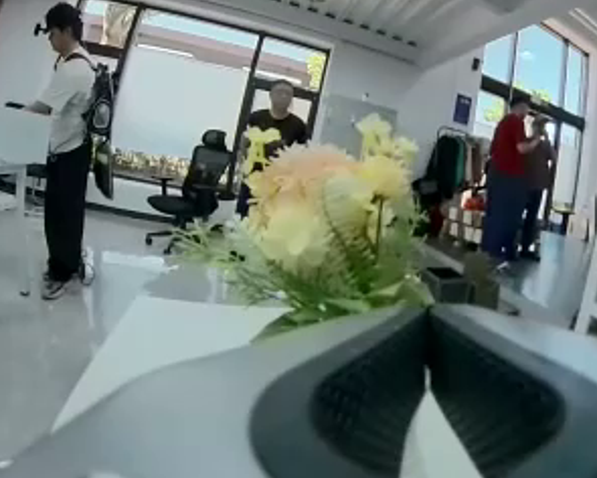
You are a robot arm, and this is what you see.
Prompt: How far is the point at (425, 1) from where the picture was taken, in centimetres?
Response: about 228.8 centimetres

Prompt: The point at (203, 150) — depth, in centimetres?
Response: about 331.7 centimetres

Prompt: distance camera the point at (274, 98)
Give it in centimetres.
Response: about 228.2 centimetres

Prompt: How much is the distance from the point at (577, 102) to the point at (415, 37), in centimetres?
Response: about 445.1 centimetres

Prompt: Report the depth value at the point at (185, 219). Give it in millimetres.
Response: about 3324 millimetres

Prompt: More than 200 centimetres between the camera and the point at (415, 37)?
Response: yes

